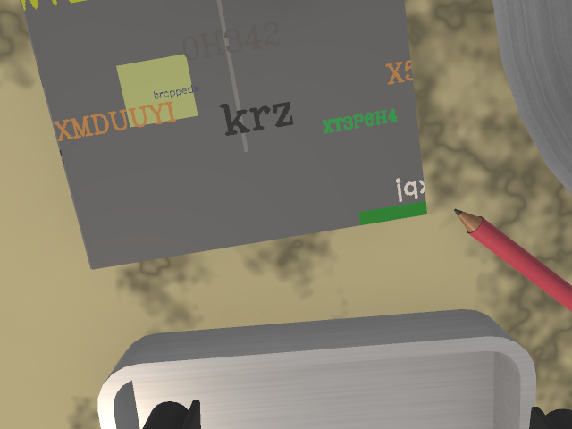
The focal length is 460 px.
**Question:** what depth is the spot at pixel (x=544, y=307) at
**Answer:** Approx. 7 inches

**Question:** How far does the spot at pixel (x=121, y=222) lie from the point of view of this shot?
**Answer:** Approx. 6 inches

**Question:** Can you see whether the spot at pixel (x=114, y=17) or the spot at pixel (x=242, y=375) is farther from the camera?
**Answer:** The spot at pixel (x=242, y=375)

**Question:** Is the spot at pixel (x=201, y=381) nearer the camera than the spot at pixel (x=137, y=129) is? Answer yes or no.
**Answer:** No

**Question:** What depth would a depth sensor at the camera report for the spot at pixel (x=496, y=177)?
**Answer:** Approx. 7 inches

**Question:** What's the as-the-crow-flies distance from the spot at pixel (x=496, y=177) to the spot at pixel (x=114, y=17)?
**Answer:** Approx. 6 inches

